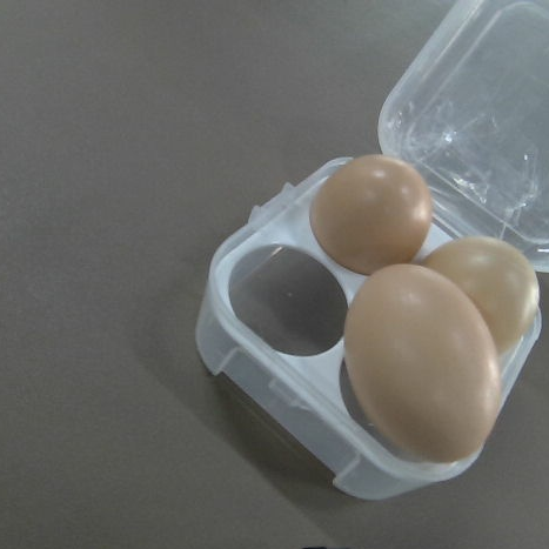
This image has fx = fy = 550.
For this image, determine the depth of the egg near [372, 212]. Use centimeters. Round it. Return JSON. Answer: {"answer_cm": 18}
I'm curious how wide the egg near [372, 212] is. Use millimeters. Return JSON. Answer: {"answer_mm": 42}
